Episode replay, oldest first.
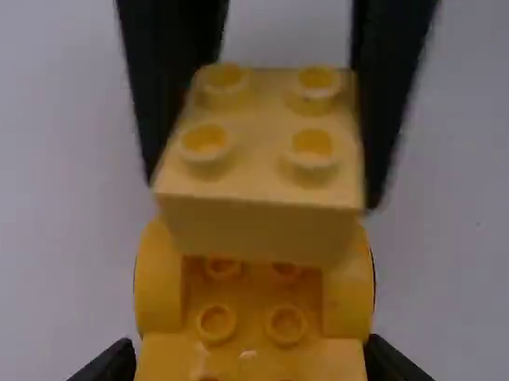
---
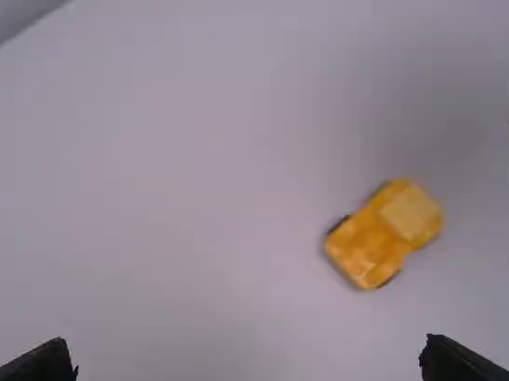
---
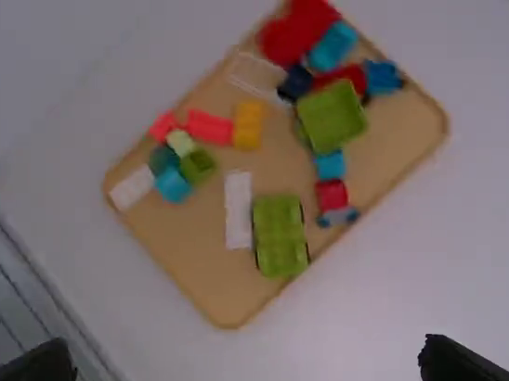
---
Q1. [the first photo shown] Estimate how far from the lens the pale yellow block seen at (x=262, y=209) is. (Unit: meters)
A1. It's 0.061 meters away.

